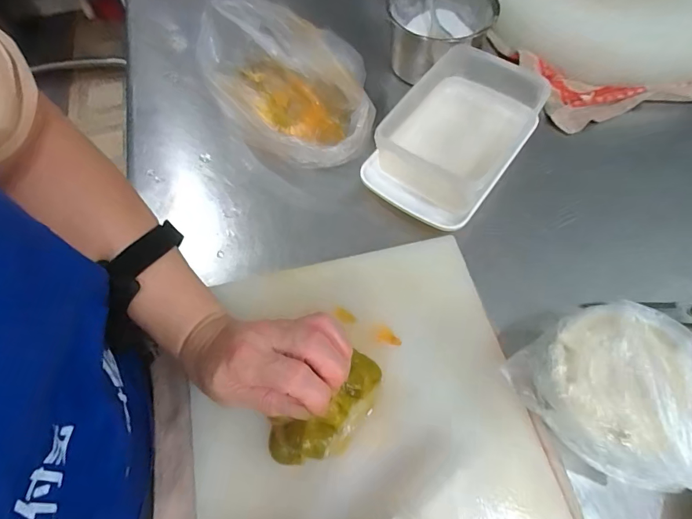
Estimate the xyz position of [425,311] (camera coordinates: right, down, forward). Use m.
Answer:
(0.073, 0.048, 0.369)

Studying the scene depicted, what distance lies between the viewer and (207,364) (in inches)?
10.93

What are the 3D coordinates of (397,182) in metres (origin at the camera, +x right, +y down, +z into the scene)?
(0.060, -0.089, 0.466)

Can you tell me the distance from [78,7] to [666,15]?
8.288ft

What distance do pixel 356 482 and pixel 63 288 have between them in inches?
9.63

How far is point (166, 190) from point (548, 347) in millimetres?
430

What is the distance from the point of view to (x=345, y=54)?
48.9 centimetres

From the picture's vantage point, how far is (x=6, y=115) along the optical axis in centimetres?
22.2

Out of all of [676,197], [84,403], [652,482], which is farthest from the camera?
[676,197]

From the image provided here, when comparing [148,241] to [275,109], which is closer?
[148,241]

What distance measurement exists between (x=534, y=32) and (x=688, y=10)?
18.4cm

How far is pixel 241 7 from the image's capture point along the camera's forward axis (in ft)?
1.690

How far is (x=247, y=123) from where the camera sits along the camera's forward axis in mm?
477

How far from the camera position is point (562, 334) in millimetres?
316

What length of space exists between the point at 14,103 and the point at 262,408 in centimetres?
23.7

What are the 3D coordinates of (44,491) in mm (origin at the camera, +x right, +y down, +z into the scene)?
(-158, 122, 210)

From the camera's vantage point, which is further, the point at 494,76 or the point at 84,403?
the point at 494,76

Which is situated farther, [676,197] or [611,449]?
[676,197]

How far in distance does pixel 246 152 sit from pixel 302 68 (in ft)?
0.418

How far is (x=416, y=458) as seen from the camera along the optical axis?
0.318 metres

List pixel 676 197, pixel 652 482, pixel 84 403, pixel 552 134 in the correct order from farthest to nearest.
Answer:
pixel 552 134, pixel 676 197, pixel 652 482, pixel 84 403

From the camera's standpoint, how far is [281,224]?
0.457 meters

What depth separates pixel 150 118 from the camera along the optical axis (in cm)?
54.4
